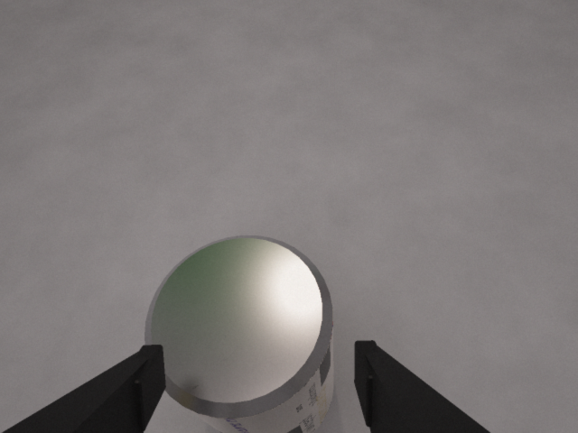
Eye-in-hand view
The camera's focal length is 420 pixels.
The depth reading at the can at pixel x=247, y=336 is 15.4 centimeters.
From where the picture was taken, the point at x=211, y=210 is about 32.9 centimeters away.
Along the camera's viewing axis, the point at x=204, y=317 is 16.0 centimeters out.
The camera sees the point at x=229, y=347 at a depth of 15.2 centimeters.
